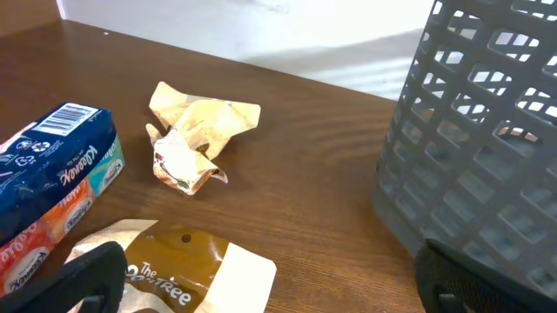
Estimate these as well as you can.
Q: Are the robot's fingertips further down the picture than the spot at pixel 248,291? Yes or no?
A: No.
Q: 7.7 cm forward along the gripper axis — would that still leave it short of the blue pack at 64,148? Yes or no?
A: Yes
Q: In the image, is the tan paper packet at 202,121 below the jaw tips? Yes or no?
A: No.
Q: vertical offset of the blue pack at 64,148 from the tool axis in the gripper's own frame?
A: The up/down offset of the blue pack at 64,148 from the tool axis, in the end effector's frame, is 2.1 cm down.
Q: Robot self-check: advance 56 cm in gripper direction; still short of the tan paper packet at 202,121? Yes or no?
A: No
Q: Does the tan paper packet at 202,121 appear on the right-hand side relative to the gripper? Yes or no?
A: No
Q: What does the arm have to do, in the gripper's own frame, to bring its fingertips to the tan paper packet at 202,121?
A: It's 9.0 cm to the left, 3.6 cm down and 24.4 cm forward in the gripper's frame.
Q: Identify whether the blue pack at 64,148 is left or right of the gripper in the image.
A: Left, as far as I can tell.
